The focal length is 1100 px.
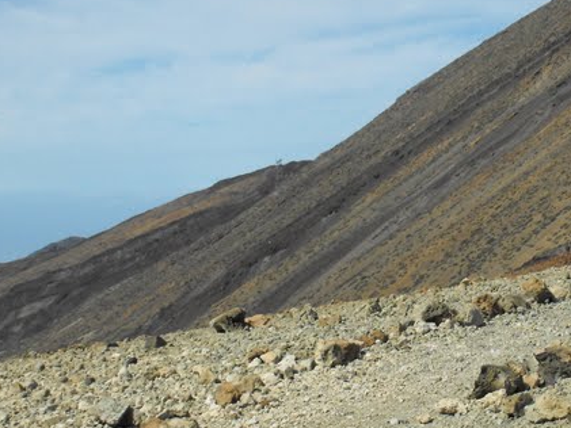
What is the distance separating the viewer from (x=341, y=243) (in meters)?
51.2

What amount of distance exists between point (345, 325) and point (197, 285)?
139ft

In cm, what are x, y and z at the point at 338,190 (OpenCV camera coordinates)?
(293, -130, 6056)

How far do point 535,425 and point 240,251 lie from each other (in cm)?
4925

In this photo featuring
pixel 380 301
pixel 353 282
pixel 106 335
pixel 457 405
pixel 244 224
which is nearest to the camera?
pixel 457 405

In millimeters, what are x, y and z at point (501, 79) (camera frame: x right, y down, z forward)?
(12563, -7913, 63290)

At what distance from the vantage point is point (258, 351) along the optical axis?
1316 cm

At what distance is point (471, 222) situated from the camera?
42584 mm

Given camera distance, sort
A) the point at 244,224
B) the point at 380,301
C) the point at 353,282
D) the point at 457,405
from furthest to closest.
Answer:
the point at 244,224, the point at 353,282, the point at 380,301, the point at 457,405

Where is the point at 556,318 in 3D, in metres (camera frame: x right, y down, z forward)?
(3.23, 1.26, 12.81)

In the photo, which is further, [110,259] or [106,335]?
[110,259]

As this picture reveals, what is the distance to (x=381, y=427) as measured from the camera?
10574 millimetres

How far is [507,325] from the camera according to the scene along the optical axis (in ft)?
42.3

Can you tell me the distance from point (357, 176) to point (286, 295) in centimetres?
1525

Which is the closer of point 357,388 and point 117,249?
point 357,388

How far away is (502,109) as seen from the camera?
188ft

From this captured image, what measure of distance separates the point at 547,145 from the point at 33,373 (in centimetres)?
3633

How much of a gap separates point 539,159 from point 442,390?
120 ft

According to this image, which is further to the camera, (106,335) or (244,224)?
(244,224)

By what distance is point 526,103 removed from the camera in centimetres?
5521

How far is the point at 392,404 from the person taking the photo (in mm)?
11091

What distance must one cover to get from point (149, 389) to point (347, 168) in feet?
175

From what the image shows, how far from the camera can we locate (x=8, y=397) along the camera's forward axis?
13.3m
